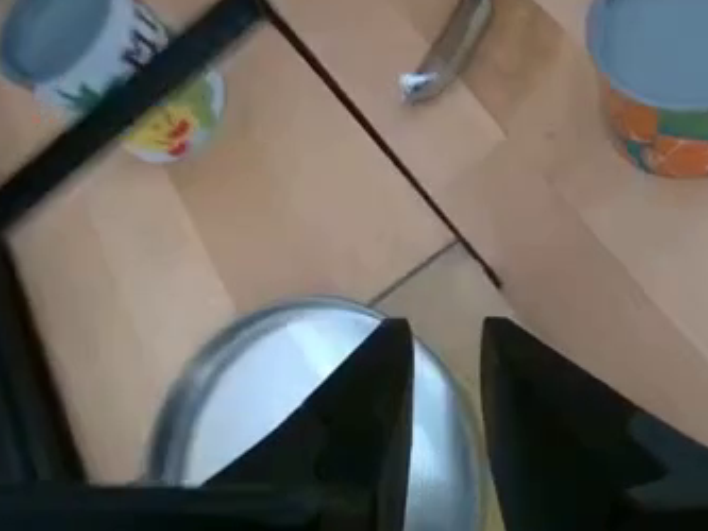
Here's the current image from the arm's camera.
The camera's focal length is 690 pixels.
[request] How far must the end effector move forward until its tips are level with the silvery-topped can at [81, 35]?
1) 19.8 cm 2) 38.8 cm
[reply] 1) 19.8 cm
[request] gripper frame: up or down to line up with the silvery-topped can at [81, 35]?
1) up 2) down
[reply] 1) up
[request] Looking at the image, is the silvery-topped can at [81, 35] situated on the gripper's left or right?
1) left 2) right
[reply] 1) left
